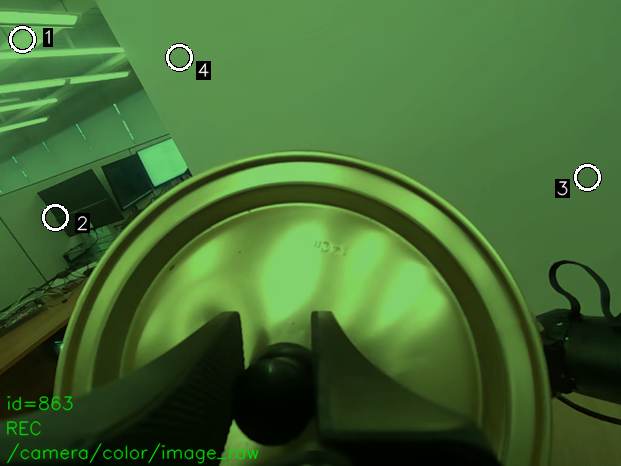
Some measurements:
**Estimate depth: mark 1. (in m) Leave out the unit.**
3.47

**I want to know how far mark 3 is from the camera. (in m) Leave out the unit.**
0.48

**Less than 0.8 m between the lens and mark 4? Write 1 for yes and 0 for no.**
1

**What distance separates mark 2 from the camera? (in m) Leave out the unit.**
2.71

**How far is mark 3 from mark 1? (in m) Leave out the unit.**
4.62

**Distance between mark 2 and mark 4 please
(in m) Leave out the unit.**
2.74

